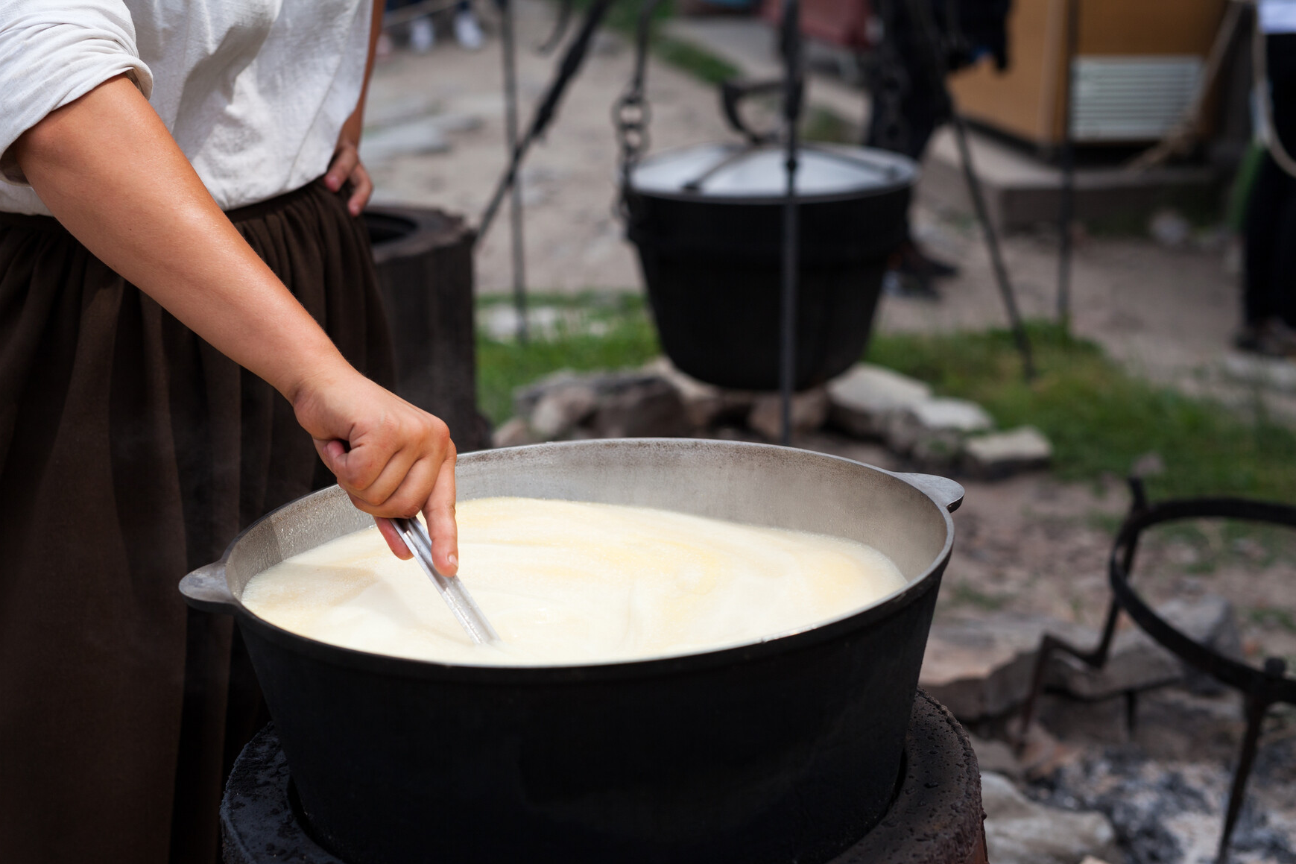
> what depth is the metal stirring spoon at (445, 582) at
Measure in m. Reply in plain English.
Roughly 1.20 m from the viewpoint.
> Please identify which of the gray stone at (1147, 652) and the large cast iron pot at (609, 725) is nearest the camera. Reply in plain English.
the large cast iron pot
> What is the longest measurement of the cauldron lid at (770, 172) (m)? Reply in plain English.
About 0.39 m, I think.
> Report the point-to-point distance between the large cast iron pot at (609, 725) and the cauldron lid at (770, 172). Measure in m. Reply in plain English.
roughly 1.74 m
